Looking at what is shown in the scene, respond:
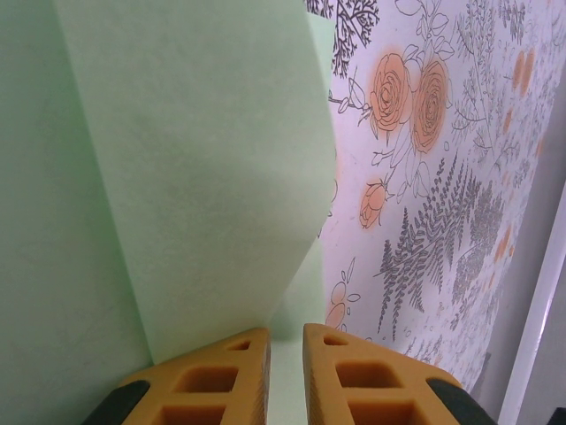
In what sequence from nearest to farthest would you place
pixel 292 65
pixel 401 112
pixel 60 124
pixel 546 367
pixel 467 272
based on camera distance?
pixel 60 124, pixel 292 65, pixel 401 112, pixel 467 272, pixel 546 367

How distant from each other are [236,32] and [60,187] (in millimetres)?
41

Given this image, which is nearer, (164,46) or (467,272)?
(164,46)

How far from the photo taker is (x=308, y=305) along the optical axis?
0.11 m

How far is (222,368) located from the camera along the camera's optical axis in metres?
0.07

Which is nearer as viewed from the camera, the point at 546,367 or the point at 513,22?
the point at 513,22

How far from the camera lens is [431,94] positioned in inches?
5.86

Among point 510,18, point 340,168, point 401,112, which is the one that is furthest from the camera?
point 510,18

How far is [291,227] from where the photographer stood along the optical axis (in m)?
0.09

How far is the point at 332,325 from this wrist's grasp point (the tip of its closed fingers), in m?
0.04

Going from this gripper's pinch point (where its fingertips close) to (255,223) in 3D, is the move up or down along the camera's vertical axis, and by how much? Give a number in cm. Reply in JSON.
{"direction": "up", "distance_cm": 3.2}

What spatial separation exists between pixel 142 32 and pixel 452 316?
12.32 inches

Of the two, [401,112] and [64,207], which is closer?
[64,207]

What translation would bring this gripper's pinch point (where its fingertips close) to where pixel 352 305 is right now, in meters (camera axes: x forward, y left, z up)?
(0.045, -0.027, -0.002)

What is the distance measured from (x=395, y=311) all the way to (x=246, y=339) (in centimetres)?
12.1

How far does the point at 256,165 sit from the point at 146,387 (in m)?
0.05

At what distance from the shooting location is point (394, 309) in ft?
0.58

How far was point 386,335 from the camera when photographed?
0.577 feet

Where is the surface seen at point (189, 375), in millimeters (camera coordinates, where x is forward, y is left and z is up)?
(70, 18, -33)

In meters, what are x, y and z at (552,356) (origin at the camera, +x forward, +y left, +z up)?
(0.570, -0.451, -0.237)

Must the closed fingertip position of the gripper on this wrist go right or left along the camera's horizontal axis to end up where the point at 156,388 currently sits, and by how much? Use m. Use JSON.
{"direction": "left", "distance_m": 0.024}

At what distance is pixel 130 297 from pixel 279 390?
0.209ft

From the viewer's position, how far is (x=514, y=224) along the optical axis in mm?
460

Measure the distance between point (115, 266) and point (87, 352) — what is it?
16mm

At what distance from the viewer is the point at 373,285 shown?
0.15 meters

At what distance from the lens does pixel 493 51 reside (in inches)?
8.11

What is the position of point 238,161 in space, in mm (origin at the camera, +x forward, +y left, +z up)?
(71, 8, 10)
